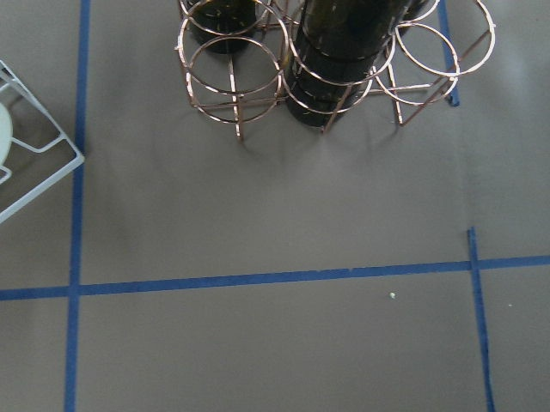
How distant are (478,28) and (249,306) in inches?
16.08

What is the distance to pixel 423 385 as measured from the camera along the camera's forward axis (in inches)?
15.43

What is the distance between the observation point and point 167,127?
40.9 cm

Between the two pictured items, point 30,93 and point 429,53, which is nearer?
point 30,93

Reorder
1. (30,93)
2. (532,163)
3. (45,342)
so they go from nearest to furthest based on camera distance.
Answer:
1. (45,342)
2. (30,93)
3. (532,163)

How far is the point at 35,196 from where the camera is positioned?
1.261ft

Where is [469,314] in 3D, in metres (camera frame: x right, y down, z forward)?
(0.198, 0.109, 0.408)

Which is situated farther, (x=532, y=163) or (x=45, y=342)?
(x=532, y=163)

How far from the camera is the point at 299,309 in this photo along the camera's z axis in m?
0.393

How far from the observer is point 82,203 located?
38.8cm

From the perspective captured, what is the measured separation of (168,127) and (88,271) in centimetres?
16.1

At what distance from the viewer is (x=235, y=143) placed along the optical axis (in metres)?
0.413

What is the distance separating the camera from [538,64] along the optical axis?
18.21 inches

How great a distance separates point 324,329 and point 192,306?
13.0 centimetres

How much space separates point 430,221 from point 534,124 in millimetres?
171

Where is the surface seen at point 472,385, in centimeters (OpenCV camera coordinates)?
(19.6, 17.7, 39.7)

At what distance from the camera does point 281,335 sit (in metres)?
0.387

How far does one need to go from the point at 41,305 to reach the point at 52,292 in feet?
0.049

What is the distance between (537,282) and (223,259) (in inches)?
13.00

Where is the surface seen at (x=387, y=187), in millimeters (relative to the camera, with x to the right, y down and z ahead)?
(118, -22, 421)

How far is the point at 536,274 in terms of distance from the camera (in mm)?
421

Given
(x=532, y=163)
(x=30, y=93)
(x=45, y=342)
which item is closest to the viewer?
(x=45, y=342)

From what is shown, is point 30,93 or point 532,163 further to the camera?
point 532,163
